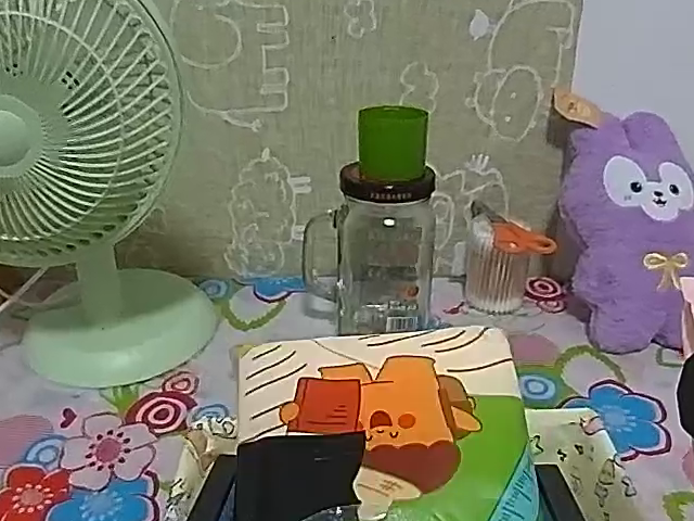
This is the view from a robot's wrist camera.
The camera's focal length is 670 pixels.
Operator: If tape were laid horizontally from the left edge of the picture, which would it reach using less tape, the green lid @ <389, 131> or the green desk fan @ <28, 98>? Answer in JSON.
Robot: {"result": "the green desk fan"}
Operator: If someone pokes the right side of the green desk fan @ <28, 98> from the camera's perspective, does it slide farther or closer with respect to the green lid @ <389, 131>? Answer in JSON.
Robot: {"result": "farther"}
